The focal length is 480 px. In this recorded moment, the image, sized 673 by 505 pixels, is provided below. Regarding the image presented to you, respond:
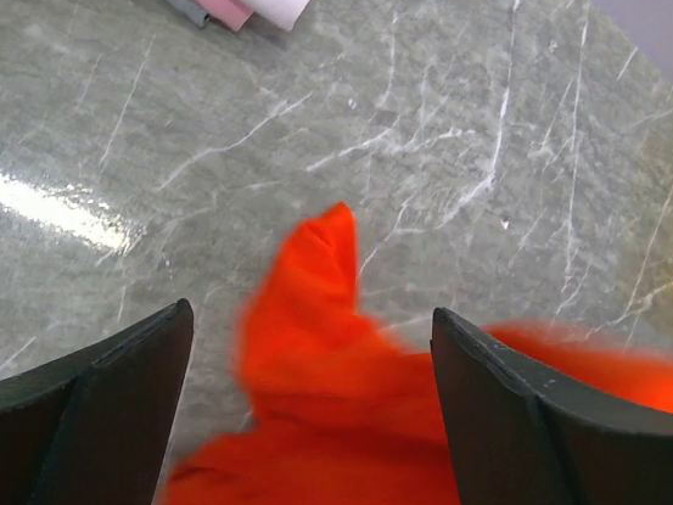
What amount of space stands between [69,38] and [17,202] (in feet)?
0.327

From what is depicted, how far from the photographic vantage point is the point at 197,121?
30.2cm

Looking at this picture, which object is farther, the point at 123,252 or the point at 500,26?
the point at 500,26

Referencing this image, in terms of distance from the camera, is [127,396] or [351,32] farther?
[351,32]

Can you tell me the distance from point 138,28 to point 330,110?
0.136 metres

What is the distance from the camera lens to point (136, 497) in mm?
108

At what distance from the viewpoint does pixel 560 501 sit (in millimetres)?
67

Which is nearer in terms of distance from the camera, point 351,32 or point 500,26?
point 351,32

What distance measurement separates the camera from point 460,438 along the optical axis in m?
0.116

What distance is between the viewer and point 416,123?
0.388 m

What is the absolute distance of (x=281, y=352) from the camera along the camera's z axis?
12.09 inches

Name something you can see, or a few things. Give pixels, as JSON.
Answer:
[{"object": "orange-red t-shirt", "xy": [331, 426]}]

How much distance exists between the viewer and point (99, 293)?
268mm

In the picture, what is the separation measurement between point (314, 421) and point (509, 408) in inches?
8.69

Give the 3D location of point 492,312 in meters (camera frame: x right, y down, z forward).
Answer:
(0.135, 0.052, 0.413)

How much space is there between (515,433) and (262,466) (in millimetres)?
232

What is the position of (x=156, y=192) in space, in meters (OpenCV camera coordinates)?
(-0.109, -0.036, 0.287)

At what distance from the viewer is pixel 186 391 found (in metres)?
0.287
